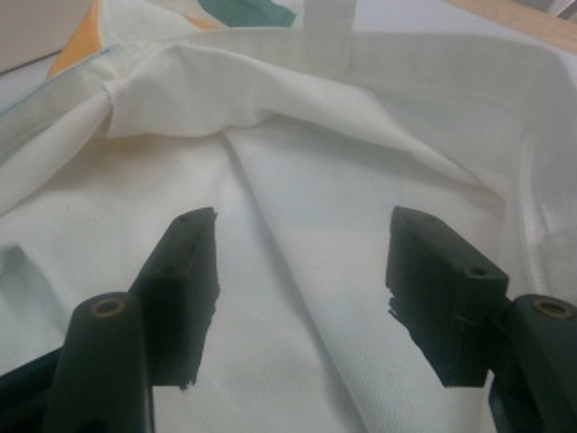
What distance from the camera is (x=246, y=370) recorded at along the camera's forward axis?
0.519ft

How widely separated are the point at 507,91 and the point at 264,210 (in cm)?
12.1

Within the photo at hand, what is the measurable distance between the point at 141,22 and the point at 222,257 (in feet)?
0.509

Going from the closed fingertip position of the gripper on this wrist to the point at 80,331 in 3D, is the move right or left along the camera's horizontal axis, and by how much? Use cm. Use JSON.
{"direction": "left", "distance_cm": 3.5}

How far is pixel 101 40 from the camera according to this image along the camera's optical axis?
0.239 metres

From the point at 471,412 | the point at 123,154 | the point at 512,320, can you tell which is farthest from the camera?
the point at 123,154

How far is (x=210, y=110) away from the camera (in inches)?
8.62

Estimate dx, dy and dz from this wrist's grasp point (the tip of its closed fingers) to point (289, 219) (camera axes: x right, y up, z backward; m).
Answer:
(-0.003, 0.005, -0.082)

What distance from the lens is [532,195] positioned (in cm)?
15.2

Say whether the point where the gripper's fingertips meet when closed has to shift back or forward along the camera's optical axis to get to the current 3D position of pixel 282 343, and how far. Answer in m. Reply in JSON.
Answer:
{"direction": "forward", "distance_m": 0.053}

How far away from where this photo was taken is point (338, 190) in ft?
0.663

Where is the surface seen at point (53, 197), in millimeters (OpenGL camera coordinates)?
(-118, 10, -189)

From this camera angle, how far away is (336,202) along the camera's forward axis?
198mm

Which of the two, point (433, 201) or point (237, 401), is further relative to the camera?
point (433, 201)

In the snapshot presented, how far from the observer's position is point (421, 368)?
0.155 meters

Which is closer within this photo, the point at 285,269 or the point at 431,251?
the point at 431,251

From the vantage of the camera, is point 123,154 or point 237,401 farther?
point 123,154

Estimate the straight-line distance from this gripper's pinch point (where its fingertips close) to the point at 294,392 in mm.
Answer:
76

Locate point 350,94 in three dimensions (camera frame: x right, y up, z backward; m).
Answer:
(0.031, 0.061, -0.198)

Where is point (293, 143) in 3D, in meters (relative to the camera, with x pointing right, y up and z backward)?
(0.002, 0.040, -0.217)

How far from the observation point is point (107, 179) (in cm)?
21.4

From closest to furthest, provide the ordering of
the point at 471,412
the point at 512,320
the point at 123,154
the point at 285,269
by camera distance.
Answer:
the point at 512,320 → the point at 471,412 → the point at 285,269 → the point at 123,154

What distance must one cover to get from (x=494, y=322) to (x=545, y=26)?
1.444 feet

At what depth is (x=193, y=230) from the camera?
0.088 m

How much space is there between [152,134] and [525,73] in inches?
7.62

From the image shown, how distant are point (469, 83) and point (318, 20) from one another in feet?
0.246
